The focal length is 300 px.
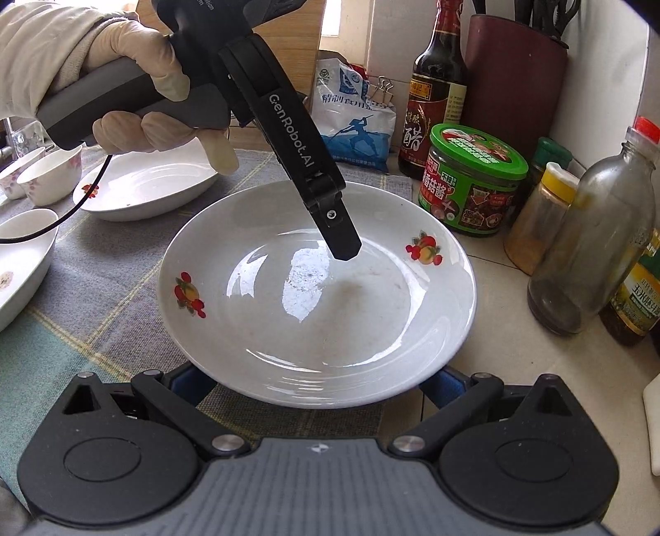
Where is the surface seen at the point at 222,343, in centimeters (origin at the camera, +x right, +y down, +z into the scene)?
(-4.6, 3.0, 14.2)

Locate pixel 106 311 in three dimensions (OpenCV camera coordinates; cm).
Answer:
(-15.0, 2.1, 17.9)

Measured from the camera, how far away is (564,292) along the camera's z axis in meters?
0.172

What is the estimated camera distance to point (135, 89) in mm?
114

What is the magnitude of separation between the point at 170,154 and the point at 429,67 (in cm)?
32.6

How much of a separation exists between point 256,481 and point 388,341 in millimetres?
116

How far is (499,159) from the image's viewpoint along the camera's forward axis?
0.761ft

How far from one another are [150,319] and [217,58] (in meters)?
0.158

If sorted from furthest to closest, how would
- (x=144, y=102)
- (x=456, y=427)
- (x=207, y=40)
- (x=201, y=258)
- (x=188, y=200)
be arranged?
1. (x=188, y=200)
2. (x=201, y=258)
3. (x=144, y=102)
4. (x=207, y=40)
5. (x=456, y=427)

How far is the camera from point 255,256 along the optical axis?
0.191 metres

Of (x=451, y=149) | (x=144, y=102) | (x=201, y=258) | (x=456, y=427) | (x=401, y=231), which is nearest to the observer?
(x=456, y=427)

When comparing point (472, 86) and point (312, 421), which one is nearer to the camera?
point (312, 421)

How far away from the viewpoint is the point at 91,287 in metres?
0.192

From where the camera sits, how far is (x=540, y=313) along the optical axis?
0.191 m

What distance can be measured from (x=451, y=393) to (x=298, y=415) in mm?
79

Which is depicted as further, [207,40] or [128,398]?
[207,40]

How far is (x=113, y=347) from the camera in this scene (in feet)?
0.522

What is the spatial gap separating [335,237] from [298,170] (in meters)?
0.045

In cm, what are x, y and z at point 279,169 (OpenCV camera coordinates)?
(-4.7, -13.1, 34.0)

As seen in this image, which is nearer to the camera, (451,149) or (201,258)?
(201,258)

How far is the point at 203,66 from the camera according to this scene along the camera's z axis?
116mm

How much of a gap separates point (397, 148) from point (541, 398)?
0.390 m

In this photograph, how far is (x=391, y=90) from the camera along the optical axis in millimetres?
375
